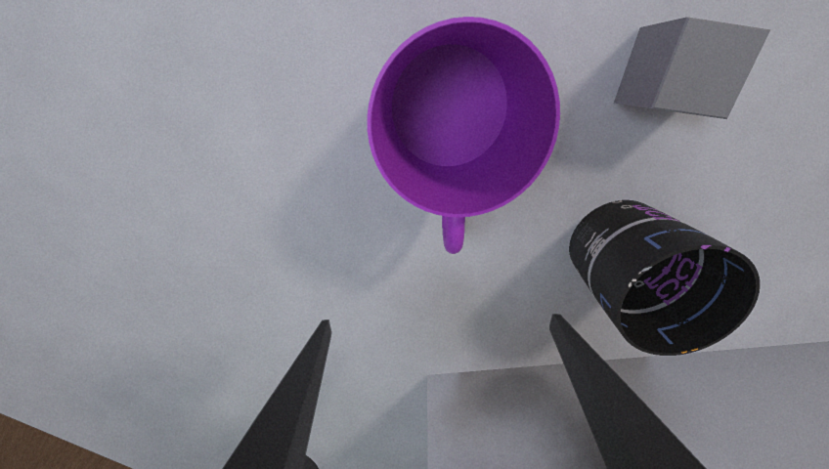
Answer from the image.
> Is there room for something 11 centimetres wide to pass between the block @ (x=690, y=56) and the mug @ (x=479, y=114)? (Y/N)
N
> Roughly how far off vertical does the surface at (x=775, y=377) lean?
~0°
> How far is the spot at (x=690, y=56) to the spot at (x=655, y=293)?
~15 centimetres
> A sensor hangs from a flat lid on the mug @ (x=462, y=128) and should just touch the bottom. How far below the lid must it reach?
~9 centimetres
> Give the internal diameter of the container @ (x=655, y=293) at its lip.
~7 centimetres
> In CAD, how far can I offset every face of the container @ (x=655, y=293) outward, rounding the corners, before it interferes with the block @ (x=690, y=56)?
~6 centimetres
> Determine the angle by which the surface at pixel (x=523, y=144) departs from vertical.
~1°
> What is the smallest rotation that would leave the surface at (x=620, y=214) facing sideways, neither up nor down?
~3°
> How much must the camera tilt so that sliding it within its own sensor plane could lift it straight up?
~65°
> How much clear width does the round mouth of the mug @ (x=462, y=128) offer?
~8 centimetres
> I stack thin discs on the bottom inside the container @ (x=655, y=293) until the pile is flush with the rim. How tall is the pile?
~8 centimetres
